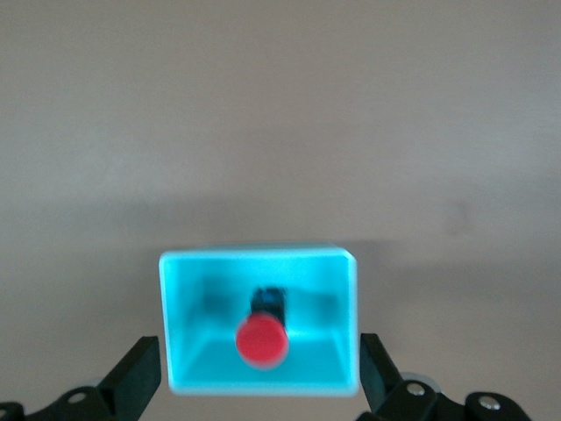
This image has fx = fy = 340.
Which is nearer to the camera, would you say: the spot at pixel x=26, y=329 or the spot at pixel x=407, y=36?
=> spot at pixel x=407, y=36
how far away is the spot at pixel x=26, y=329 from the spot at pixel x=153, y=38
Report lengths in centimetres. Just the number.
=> 31.4
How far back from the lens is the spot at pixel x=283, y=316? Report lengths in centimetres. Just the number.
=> 27.1
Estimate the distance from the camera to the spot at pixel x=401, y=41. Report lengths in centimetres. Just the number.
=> 28.9
